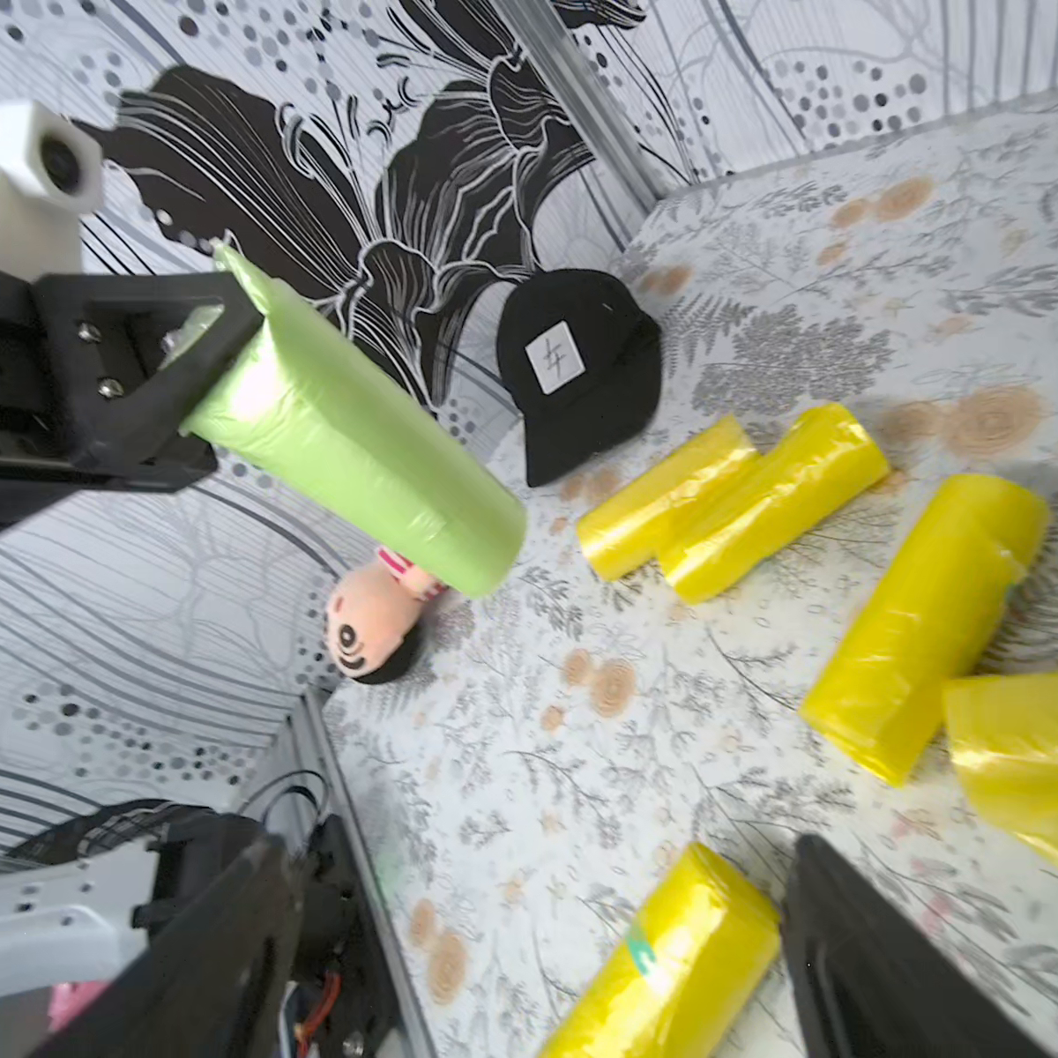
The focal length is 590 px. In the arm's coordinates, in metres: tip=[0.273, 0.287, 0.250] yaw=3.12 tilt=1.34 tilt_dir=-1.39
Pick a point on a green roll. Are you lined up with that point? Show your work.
Green roll: at (303, 409)
Spot straight below the gripper: (956, 1048)
Error right in the picture ≈ -0.082 m
Error up in the picture ≈ 0.156 m
Picture right, in the arm's axes = (cos(yaw), sin(yaw)) = (cos(3.12), sin(3.12)) = (-1.000, 0.022)
Picture up, in the arm's axes = (-sin(yaw), cos(yaw)) = (-0.022, -1.000)
Move = error right * picture right + error up * picture up = -0.082 * (-1.000, 0.022) + 0.156 * (-0.022, -1.000) = (0.079, -0.158) m
New position = tip + move = (0.273, 0.287) + (0.079, -0.158) = (0.352, 0.129) m
Length of the move = sqrt(0.079^2 + (-0.158)^2) = 0.177 m
Lined up (within 0.02 m)? 0.177 >= 0.02, so no
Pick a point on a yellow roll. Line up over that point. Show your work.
Yellow roll: at (920, 633)
Spot straight below the gripper: (956, 1048)
Error right in the picture ≈ 0.055 m (measured parallel to the ground, though from here the point appears left of the landing spot)
Error up in the picture ≈ 0.122 m
Picture right, in the arm's axes = (cos(yaw), sin(yaw)) = (cos(3.12), sin(3.12)) = (-1.000, 0.022)
Picture up, in the arm's axes = (-sin(yaw), cos(yaw)) = (-0.022, -1.000)
Move = error right * picture right + error up * picture up = 0.055 * (-1.000, 0.022) + 0.122 * (-0.022, -1.000) = (-0.058, -0.121) m
New position = tip + move = (0.273, 0.287) + (-0.058, -0.121) = (0.215, 0.166) m
Length of the move = sqrt((-0.058)^2 + (-0.121)^2) = 0.134 m
Already lined up (within 0.02 m)? 0.134 >= 0.02, so no
